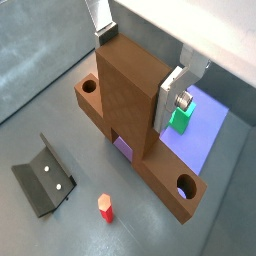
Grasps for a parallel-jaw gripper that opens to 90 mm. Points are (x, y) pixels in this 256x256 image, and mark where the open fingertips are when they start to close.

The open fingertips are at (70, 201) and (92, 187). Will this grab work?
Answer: No

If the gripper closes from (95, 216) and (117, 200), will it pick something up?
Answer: Yes

